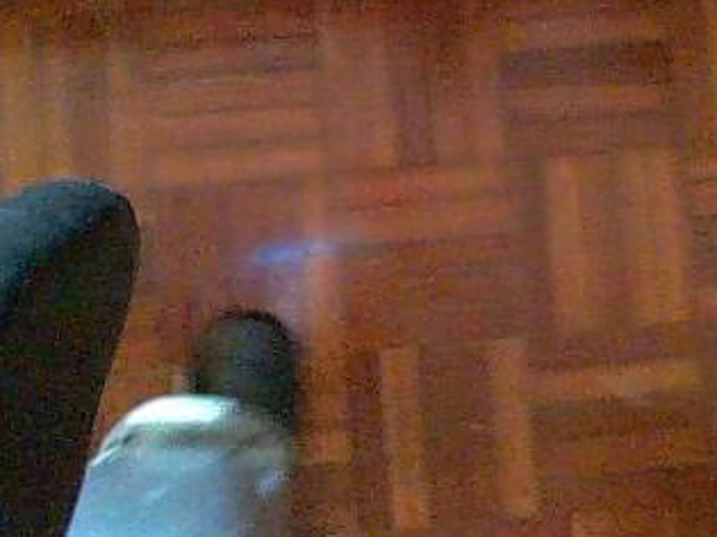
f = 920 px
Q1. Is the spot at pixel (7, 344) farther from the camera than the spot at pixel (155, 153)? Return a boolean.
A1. False

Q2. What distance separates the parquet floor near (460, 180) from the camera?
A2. It's roughly 0.663 m from the lens.

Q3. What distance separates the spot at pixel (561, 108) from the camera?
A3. Around 0.658 m.

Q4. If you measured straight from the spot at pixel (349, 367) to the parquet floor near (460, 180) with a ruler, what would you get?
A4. It's about 0.157 m.

